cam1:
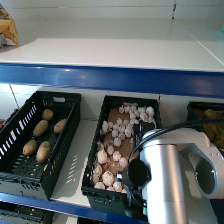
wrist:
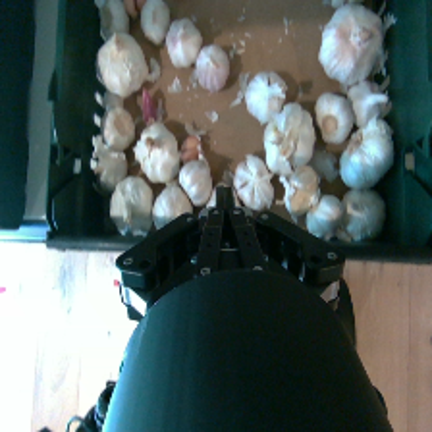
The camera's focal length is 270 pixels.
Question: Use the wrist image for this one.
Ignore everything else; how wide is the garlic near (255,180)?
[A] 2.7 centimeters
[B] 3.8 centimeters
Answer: [B]

